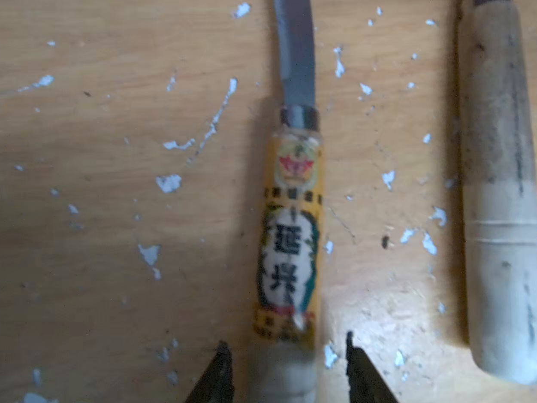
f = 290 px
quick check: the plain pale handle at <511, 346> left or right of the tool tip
Right, no doubt.
